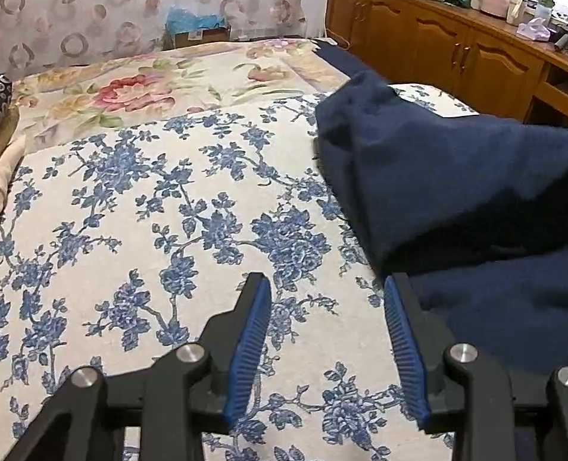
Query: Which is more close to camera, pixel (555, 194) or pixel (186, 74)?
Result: Pixel (555, 194)
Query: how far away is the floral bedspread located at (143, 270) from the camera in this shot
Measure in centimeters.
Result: Roughly 21.8 cm
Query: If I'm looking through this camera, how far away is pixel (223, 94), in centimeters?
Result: Roughly 100.5 cm
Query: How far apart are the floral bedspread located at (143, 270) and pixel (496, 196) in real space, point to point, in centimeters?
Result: Roughly 22.3 cm
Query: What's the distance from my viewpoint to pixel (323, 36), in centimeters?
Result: Roughly 213.1 cm
